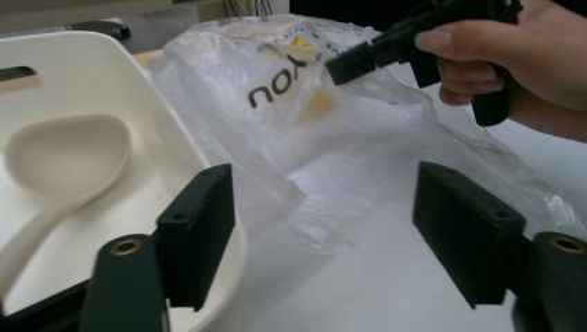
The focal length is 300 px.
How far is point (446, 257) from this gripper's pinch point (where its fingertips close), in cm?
4.8

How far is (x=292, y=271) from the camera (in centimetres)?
21.6

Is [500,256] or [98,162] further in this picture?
[98,162]

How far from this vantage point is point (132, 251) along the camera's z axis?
6.4cm

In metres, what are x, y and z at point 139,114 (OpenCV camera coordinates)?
(-0.138, -0.047, 0.267)

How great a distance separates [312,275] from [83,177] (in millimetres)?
207

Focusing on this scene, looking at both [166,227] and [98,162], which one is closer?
[166,227]

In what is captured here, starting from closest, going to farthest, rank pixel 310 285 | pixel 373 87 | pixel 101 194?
pixel 310 285 < pixel 101 194 < pixel 373 87

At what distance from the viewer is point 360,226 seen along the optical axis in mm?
249

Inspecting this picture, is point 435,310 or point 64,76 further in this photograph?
point 64,76

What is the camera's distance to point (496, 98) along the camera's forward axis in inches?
9.25

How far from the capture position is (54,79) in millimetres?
258

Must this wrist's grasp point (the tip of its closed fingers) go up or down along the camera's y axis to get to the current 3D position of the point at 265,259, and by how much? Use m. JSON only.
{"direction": "down", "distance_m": 0.061}

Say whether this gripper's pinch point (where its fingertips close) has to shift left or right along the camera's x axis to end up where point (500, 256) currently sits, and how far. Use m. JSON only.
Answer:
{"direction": "right", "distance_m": 0.037}

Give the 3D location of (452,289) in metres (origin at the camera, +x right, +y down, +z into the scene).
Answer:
(0.114, 0.089, 0.215)

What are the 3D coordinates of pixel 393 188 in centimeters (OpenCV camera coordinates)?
(9.4, 2.1, 28.2)

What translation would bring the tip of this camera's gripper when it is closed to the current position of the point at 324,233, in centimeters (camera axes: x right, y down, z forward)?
(1.5, 4.6, 12.8)

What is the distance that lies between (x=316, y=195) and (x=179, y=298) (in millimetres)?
202

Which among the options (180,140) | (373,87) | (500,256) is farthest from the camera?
(373,87)

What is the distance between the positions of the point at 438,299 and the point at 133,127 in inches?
12.08

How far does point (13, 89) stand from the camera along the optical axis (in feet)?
0.82

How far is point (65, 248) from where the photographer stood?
213 millimetres

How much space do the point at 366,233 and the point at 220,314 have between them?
0.523 feet

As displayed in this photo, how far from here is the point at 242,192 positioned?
0.25 m

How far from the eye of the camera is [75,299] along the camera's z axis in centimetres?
6.1

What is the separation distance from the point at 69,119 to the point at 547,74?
0.35 meters

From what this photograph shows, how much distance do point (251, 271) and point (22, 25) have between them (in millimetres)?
1377
